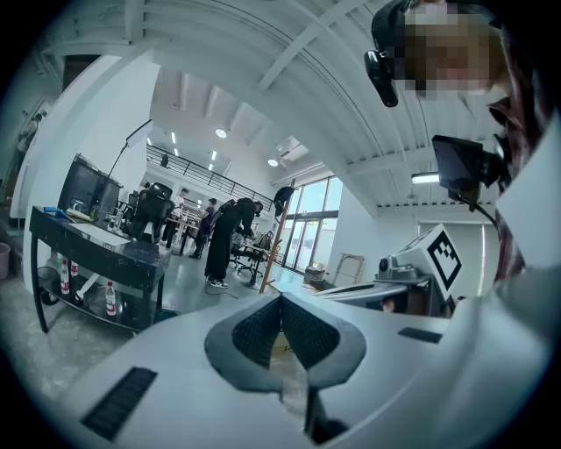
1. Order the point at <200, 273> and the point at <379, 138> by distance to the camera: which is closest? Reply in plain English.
Between the point at <200, 273> and the point at <379, 138>, the one closer to the camera is the point at <379, 138>.
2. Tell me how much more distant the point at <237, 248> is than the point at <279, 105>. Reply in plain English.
Behind the point at <279, 105>, at a greater camera distance, sits the point at <237, 248>, by 2.28 meters.
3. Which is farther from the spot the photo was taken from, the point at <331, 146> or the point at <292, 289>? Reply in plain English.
Out of the point at <331, 146> and the point at <292, 289>, the one further from the camera is the point at <331, 146>.
